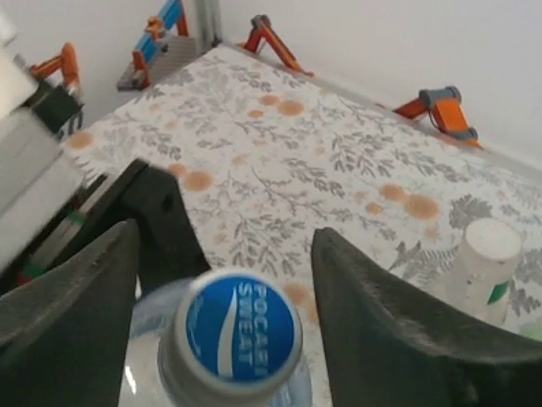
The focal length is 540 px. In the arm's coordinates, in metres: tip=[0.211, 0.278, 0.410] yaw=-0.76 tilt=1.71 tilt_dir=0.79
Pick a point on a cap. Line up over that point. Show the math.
Cap: at (235, 336)
Going straight down, the gripper lands: below the picture
Gap right in the picture ≈ 0.004 m
Gap up in the picture ≈ -0.038 m (measured in the arm's xy plane; from this camera angle, the point appears above the landing spot)
Picture right, in the arm's axes = (cos(yaw), sin(yaw)) = (cos(-0.76), sin(-0.76)) = (0.725, -0.689)
Picture up, in the arm's axes = (-sin(yaw), cos(yaw)) = (0.689, 0.725)
Move = gap right × picture right + gap up × picture up = 0.004 × (0.725, -0.689) + (-0.038) × (0.689, 0.725) = (-0.023, -0.030) m
New position = tip + move = (0.211, 0.278) + (-0.023, -0.030) = (0.188, 0.248) m
Distance to move = √((-0.023)² + (-0.030)²) = 0.038 m
Lined up to begin with (within 0.02 m)? 0.038 ≥ 0.02, so no
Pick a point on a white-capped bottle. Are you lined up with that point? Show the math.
White-capped bottle: at (488, 258)
Going straight down, the gripper lands: below the picture
Gap right in the picture ≈ 0.161 m
Gap up in the picture ≈ 0.137 m
Picture right, in the arm's axes = (cos(yaw), sin(yaw)) = (cos(-0.76), sin(-0.76)) = (0.725, -0.689)
Picture up, in the arm's axes = (-sin(yaw), cos(yaw)) = (0.689, 0.725)
Move = gap right × picture right + gap up × picture up = 0.161 × (0.725, -0.689) + 0.137 × (0.689, 0.725) = (0.211, -0.012) m
New position = tip + move = (0.211, 0.278) + (0.211, -0.012) = (0.422, 0.266) m
Distance to move = √(0.211² + (-0.012)²) = 0.211 m
Lined up (within 0.02 m)? 0.211 ≥ 0.02, so no
